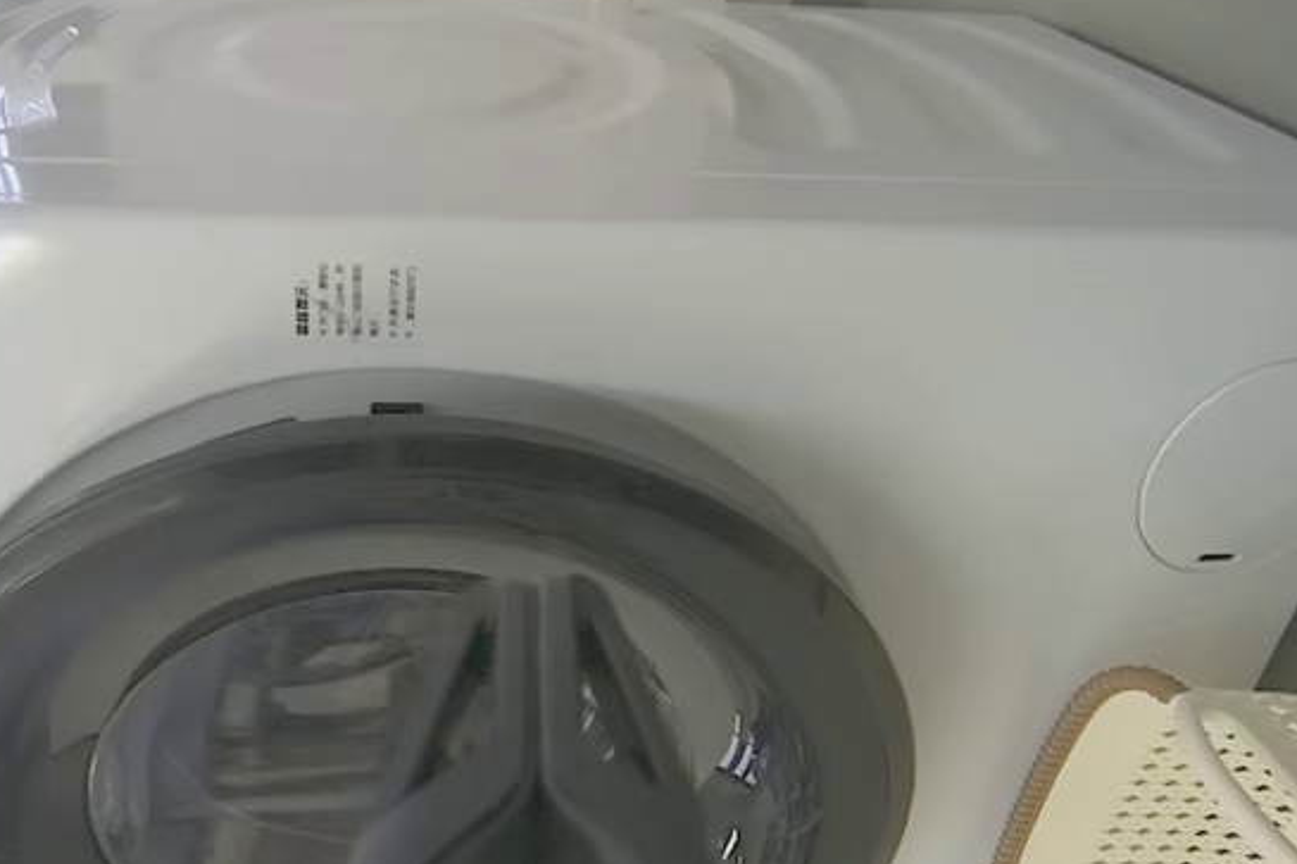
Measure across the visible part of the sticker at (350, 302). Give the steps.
Actual span: about 4.5 cm
Opposite edges: (291, 302), (420, 302)
Span in pixels = 420 - 291 = 129 px
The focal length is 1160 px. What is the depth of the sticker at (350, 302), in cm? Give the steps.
Depth = focal length * actual span / span in pixels = 1160 * 4.5 / 129 = 40.5 cm
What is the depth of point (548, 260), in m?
0.409
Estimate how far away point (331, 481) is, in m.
0.398
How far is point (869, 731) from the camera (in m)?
0.478
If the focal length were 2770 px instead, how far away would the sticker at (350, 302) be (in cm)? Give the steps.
Depth = focal length * actual span / span in pixels = 2770 * 4.5 / 129 = 96.6 cm
